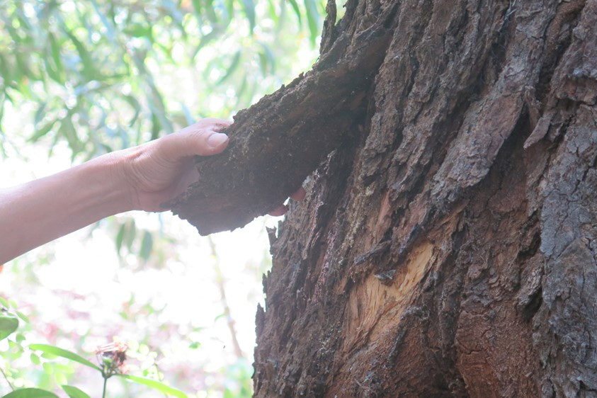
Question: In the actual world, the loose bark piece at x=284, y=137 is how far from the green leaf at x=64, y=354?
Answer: Somewhere around 323 mm.

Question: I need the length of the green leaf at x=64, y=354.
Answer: About 76 mm, I think.

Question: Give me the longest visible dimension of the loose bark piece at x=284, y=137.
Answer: My estimate is 285 mm.

